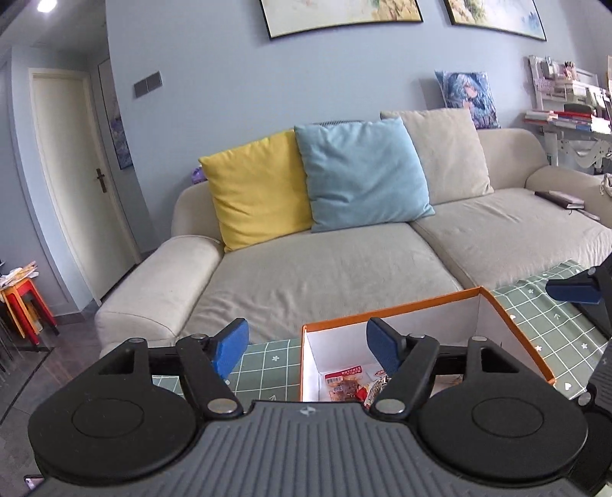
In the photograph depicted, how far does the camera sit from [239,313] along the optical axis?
0.676 m

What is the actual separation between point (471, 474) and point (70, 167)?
2752mm

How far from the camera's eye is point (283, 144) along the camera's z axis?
3.312 ft

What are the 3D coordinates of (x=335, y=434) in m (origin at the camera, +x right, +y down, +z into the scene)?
(0.006, 0.038, 0.052)

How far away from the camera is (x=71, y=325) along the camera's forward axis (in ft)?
5.542

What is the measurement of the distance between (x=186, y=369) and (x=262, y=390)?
42.8 centimetres

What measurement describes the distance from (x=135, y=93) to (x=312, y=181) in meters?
1.104

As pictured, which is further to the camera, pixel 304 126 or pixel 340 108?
pixel 340 108

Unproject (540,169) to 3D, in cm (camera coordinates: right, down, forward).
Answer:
(118.6, -43.7, 104.0)

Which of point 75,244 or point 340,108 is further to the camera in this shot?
point 75,244

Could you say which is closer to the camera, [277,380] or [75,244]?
[277,380]

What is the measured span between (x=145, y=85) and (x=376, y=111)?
1.192 meters

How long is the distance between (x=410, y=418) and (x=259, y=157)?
3.471ft

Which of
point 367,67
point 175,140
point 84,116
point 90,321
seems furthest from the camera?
point 84,116

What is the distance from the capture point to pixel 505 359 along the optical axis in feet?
0.233

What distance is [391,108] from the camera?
1.210 metres

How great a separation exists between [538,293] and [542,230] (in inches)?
13.12

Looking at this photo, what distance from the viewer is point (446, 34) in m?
1.014

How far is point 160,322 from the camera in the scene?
0.682m

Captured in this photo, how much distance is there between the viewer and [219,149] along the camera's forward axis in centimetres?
127.9

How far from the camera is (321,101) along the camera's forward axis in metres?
1.196

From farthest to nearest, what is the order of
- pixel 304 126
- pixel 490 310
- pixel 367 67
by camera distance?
pixel 367 67, pixel 304 126, pixel 490 310

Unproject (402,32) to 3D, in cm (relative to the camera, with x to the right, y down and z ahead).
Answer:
(47.1, -110.2, 103.1)
